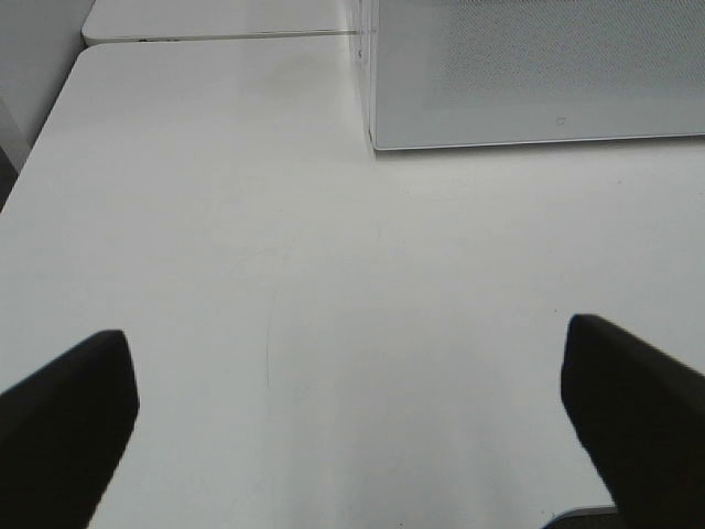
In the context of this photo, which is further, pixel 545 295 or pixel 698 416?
pixel 545 295

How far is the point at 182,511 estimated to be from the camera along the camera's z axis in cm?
33.3

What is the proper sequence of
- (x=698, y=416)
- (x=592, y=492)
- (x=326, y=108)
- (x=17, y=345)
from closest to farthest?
1. (x=698, y=416)
2. (x=592, y=492)
3. (x=17, y=345)
4. (x=326, y=108)

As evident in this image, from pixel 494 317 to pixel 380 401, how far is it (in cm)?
11.2

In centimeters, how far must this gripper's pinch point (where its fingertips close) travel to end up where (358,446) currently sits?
25.8

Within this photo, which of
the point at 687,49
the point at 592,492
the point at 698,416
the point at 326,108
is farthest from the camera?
the point at 326,108

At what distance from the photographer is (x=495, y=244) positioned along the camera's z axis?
0.467 metres

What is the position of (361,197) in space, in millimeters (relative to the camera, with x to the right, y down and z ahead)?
(11, -40, 507)

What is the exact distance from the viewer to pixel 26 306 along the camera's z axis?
43.1 centimetres

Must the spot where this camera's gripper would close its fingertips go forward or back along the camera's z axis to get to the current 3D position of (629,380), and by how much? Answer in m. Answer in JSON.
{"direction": "back", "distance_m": 0.023}

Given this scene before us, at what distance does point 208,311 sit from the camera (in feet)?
1.399

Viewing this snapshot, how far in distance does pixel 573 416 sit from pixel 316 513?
0.841 ft

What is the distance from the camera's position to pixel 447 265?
0.453 m

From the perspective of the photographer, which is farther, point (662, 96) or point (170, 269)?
point (662, 96)

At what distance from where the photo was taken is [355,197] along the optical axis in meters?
0.507

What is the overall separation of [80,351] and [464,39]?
0.413 meters

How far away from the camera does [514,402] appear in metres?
0.376

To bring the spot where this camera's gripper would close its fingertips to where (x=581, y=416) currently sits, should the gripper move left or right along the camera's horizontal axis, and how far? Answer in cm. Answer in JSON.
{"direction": "right", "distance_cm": 4.9}

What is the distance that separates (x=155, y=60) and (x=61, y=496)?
65.6 cm

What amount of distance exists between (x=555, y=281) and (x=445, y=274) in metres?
0.088

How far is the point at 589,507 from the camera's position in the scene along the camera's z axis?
13.07 inches

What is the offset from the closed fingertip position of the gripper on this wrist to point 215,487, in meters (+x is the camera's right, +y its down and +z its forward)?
(-0.084, 0.122, 0.221)

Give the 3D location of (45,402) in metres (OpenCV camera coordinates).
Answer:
(-0.049, 0.026, 0.089)

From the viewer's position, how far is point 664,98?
0.499 metres

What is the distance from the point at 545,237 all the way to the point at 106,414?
424 millimetres

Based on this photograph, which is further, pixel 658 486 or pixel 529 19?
pixel 529 19

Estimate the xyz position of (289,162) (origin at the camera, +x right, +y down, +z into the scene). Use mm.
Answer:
(-61, -78, 540)
